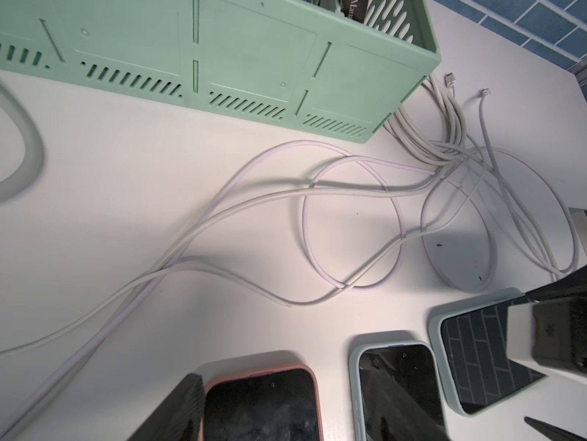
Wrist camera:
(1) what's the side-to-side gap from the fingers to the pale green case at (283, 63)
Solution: 0.2 cm to the left
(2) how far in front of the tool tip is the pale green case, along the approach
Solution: Approximately 13.4 cm
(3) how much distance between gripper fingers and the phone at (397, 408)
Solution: Approximately 4.1 cm
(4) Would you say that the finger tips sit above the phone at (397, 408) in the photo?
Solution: Yes
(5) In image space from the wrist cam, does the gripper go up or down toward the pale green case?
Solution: Up
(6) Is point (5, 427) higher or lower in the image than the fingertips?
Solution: Lower
